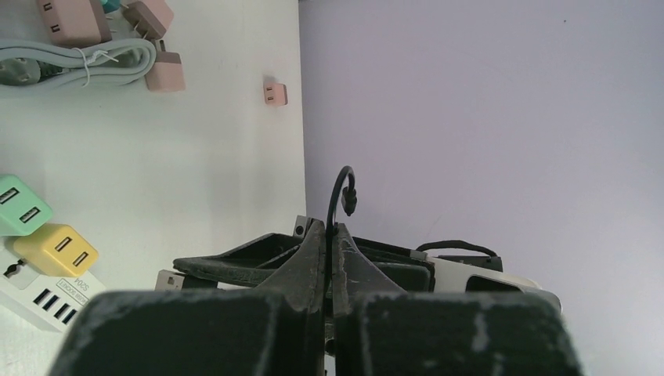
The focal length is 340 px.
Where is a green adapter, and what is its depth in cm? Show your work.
Pixel: (26, 211)
Edge pixels: (26, 185), (26, 235)
Size in pixels = 235 - 185 = 50 px
Actual size ≈ 3.4 cm
Distance = focal length · actual size / size in pixels = 340 · 3.4 / 50 = 23.1 cm
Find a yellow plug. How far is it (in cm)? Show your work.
Pixel: (56, 250)
Edge pixels: (39, 268), (74, 230)
Size in pixels = √((74 - 39)² + (268 - 230)²) = 52 px
Actual size ≈ 4.0 cm
Distance = focal length · actual size / size in pixels = 340 · 4.0 / 52 = 26.2 cm
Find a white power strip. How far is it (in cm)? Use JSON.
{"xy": [45, 298], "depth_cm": 27.5}
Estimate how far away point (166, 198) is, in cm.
42.8
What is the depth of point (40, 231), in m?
0.246
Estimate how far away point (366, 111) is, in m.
0.803
